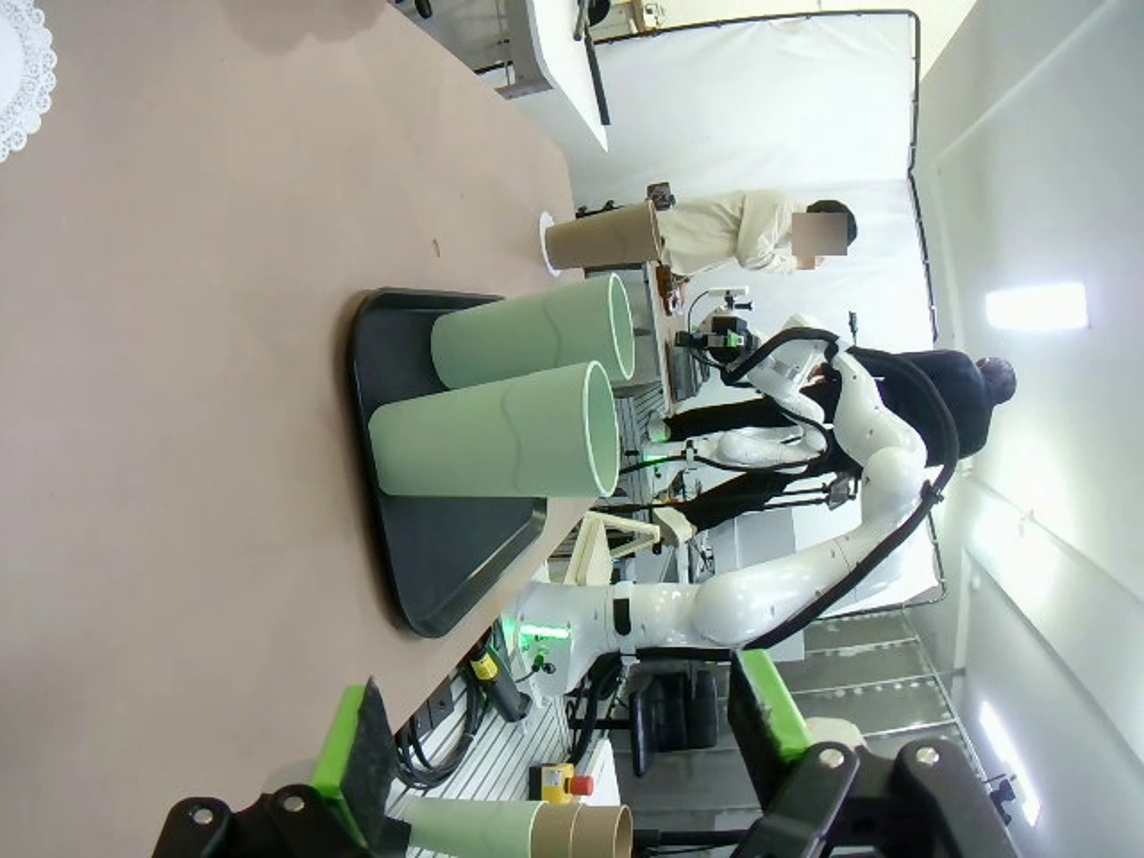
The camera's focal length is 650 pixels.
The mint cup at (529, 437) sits 37 centimetres from the camera.
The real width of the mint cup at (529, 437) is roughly 7 centimetres.
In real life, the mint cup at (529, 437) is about 16 centimetres long.
